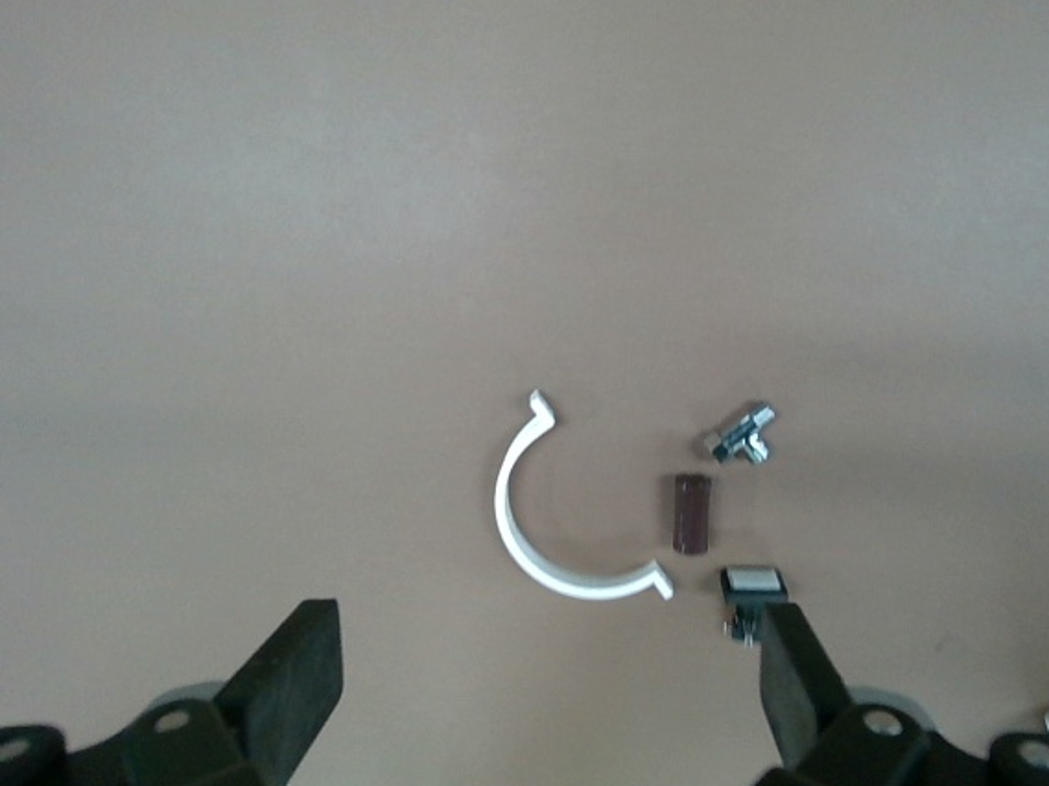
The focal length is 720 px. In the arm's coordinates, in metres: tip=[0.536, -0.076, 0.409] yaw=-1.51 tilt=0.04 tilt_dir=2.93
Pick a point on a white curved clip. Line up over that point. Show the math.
White curved clip: pixel (596, 587)
Going straight down, the gripper lands at: (588, 386)
Offset right in the picture: about 0.003 m
Offset up in the picture: about -0.167 m
Picture right, in the arm's axes = (cos(yaw), sin(yaw)) = (cos(-1.51), sin(-1.51)) = (0.061, -0.998)
Picture up, in the arm's axes = (-sin(yaw), cos(yaw)) = (0.998, 0.061)
Move = offset right * picture right + offset up * picture up = 0.003 * (0.061, -0.998) + (-0.167) * (0.998, 0.061) = (-0.166, -0.013) m
New position = tip + move = (0.536, -0.076) + (-0.166, -0.013) = (0.370, -0.089) m
Distance to move = sqrt((-0.166)^2 + (-0.013)^2) = 0.167 m
Lined up already (within 0.02 m)? 0.167 >= 0.02, so no
